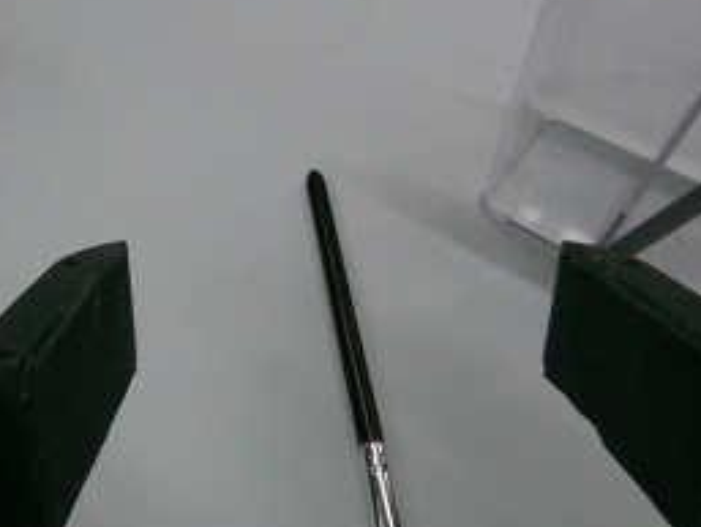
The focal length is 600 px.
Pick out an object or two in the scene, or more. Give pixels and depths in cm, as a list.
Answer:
- metal ferrule (380, 498): 16.5 cm
- brush (342, 309): 19.1 cm

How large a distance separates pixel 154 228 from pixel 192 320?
42 mm

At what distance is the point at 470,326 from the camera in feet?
0.637

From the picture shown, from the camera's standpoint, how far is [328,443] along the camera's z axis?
0.173 m

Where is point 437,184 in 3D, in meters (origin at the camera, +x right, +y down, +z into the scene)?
(0.032, -0.030, 0.225)

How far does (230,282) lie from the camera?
200mm

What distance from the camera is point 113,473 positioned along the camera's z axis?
16.5cm

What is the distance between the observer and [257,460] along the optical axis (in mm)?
169

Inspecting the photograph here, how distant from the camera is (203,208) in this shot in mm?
216

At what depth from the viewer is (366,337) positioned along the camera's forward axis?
0.191m

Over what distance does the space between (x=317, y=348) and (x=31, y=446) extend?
0.128 metres

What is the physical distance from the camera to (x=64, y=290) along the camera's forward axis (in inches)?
2.98

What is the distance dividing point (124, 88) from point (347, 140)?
103mm

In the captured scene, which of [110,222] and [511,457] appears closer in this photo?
[511,457]

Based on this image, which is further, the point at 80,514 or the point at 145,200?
the point at 145,200

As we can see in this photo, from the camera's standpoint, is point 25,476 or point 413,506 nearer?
point 25,476

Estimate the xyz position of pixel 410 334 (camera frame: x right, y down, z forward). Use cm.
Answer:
(1.8, 2.2, 19.2)

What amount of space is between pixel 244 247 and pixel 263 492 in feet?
0.271
